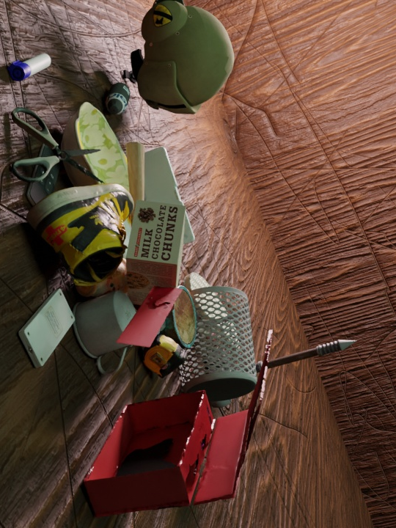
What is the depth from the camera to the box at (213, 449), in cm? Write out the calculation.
Edges: (249, 312), (92, 513)
True size across the view ≈ 32.6 cm
Size in the image = √((249 − 92)² + (513 − 312)²) = 255 px
Focal length ≈ 670 px
Depth = focal length × true size ÷ size in the image = 670 × 32.6 ÷ 255 = 85.7 cm
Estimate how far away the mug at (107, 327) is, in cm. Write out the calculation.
Edges: (105, 294), (105, 374)
True size across the view ≈ 11.5 cm
Size in the image = 374 − 294 = 80 px
Depth = focal length × true size ÷ size in the image = 670 × 11.5 ÷ 80 = 96.3 cm
